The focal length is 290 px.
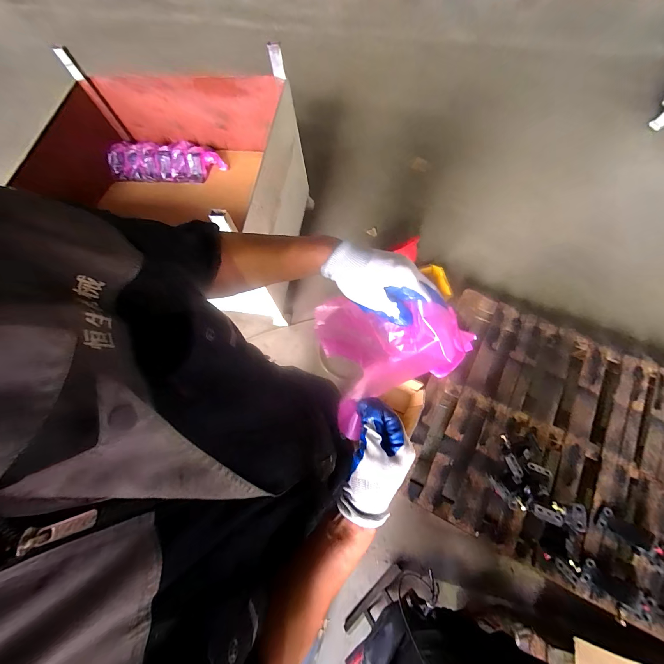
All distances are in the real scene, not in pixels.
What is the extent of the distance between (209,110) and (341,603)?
2.244 m

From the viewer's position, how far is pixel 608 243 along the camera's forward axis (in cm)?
158.0

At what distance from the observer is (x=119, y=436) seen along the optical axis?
174 mm

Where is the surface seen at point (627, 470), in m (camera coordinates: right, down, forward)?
(1.151, 0.539, 1.125)

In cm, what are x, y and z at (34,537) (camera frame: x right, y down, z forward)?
(-13.9, 9.6, 13.5)

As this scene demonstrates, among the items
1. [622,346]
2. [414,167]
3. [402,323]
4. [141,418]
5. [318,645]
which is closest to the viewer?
[141,418]

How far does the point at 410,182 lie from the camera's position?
192.3 centimetres

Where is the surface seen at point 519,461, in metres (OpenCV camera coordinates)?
(0.712, 0.492, 1.099)

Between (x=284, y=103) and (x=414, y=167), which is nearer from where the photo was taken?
(x=284, y=103)

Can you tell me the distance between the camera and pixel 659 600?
1033 mm

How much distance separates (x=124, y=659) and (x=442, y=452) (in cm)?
126.8

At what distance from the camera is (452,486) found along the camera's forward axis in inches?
47.53

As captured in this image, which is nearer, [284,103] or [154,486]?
[154,486]

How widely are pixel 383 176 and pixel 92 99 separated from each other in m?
1.585

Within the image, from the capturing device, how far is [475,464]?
119.0 cm

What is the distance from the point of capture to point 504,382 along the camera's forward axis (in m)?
1.308

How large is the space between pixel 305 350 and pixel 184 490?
1.435 meters

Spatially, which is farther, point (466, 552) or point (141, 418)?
point (466, 552)

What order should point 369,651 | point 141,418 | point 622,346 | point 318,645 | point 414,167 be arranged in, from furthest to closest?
1. point 414,167
2. point 622,346
3. point 318,645
4. point 369,651
5. point 141,418

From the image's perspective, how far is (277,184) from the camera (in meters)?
1.212

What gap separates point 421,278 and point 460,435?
108.7cm

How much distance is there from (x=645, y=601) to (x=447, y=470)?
69.1 cm

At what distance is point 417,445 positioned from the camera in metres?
1.205
